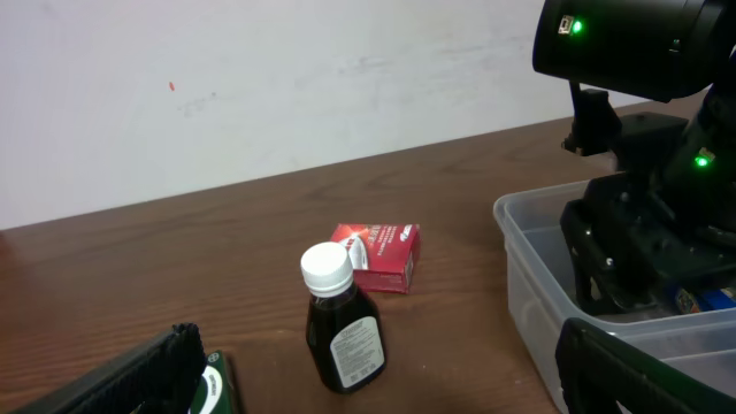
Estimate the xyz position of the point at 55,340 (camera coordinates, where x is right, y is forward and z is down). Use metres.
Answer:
(-0.308, 0.361, 0.130)

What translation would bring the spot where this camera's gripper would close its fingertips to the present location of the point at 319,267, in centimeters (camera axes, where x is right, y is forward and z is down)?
(-2.9, 12.3, 0.1)

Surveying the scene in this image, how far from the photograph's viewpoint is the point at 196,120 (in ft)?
1.797

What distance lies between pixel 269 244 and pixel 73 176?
1.223 feet

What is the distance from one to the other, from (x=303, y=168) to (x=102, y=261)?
11.80 inches

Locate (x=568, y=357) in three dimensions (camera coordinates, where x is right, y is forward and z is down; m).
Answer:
(0.048, 0.090, 0.036)

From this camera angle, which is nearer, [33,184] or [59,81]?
[59,81]

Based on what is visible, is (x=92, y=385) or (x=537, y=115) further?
(x=537, y=115)

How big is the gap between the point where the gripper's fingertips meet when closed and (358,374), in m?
0.181

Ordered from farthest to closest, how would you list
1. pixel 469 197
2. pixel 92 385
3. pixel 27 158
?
pixel 27 158 → pixel 469 197 → pixel 92 385

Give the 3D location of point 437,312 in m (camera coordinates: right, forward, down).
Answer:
(0.056, 0.315, 0.088)

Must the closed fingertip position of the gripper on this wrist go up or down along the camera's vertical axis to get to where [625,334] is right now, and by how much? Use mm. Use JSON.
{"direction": "down", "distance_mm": 20}

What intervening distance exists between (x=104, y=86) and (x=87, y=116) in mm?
54

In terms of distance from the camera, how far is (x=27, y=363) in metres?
0.339

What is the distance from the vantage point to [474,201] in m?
0.451

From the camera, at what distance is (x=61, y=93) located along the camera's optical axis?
50.9 cm

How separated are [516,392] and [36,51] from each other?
66.7 cm

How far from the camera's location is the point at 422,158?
0.579m

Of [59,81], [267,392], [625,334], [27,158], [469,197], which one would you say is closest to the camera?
[625,334]

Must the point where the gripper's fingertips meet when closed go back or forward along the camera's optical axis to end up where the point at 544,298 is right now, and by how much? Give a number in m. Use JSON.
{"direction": "forward", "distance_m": 0.097}

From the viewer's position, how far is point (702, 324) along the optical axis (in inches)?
6.21

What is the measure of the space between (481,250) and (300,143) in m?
0.337

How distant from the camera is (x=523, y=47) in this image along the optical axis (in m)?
0.550

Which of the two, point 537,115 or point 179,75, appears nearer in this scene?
point 179,75

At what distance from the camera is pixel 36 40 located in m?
0.475

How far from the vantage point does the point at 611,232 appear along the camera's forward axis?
188mm

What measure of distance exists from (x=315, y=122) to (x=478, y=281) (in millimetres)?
355
